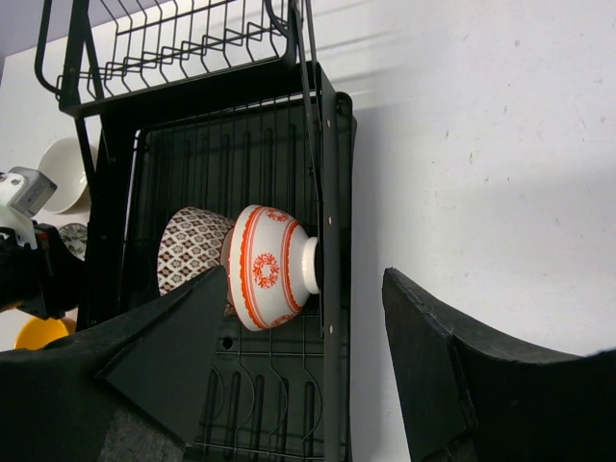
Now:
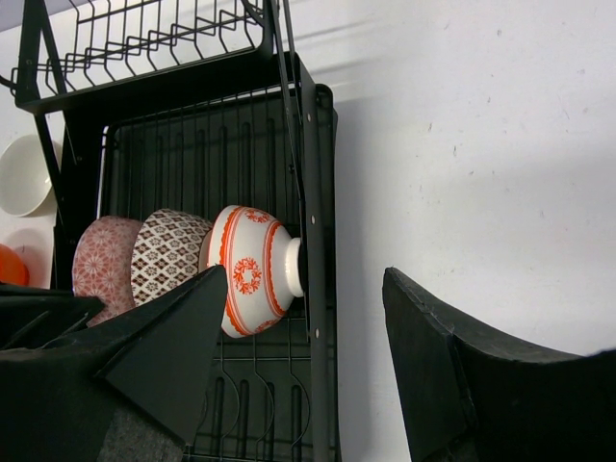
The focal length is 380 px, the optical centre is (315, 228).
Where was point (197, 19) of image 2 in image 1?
[226, 31]
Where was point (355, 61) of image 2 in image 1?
[375, 70]
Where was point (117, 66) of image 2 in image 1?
[152, 74]
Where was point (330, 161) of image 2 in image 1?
[348, 165]
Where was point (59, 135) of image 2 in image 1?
[95, 137]
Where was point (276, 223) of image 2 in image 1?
[295, 223]
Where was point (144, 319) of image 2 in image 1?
on the gripper
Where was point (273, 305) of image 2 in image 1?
[290, 300]
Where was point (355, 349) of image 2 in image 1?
[368, 349]
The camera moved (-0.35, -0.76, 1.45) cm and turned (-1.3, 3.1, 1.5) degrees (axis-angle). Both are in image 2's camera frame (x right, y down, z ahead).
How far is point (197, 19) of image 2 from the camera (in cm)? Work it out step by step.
Match in image 1: (226, 31)
Lens distortion: small
Without the rotation = (226, 31) rotated by (1.3, -3.1, -1.5) degrees = (197, 20)
Parallax in y = 20 − 19 = 1 px, too small to triangulate
Estimated depth ≈ 48.1 cm
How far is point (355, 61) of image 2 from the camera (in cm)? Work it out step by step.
Match in image 1: (375, 70)
Lens distortion: small
Without the rotation = (375, 70) rotated by (1.3, -3.1, -1.5) degrees = (350, 60)
Parallax in x = 350 − 355 = -5 px, too small to triangulate
Estimated depth ≈ 43.5 cm
